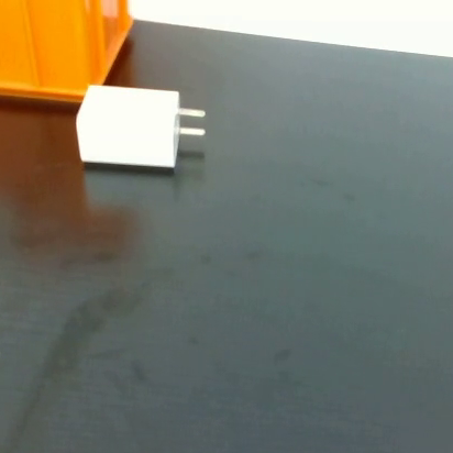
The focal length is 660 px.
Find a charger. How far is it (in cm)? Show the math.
Location: (128, 128)
Endpoints: (76, 122), (205, 134)
Size in pixels = sqrt((205 - 76)^2 + (134 - 122)^2) = 130 px
True size ≈ 7.6 cm
Distance = focal length * true size / size in pixels = 660 * 7.6 / 130 = 38.6 cm
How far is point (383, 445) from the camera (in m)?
0.258
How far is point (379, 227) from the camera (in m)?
0.365
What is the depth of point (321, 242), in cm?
35.0
